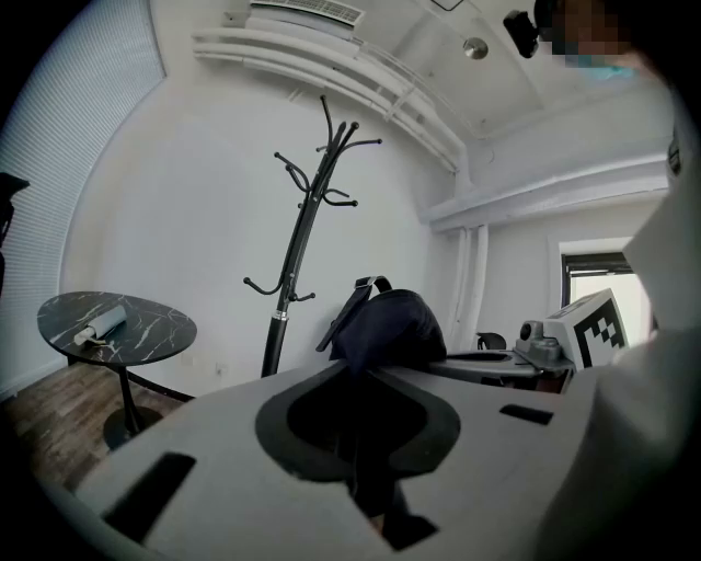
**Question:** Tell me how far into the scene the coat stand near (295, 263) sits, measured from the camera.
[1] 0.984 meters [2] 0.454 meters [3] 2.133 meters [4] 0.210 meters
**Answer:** 2

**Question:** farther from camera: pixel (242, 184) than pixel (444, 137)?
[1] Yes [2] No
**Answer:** 2

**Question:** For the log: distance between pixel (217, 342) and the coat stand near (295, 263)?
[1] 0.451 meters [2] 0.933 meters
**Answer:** 2

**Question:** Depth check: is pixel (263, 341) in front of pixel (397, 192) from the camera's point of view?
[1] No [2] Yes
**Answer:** 2

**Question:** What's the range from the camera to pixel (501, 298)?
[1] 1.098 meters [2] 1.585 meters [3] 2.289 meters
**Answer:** 1

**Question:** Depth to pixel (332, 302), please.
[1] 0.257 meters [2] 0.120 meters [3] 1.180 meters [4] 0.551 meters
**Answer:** 3

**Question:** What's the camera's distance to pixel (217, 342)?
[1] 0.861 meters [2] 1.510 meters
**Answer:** 1

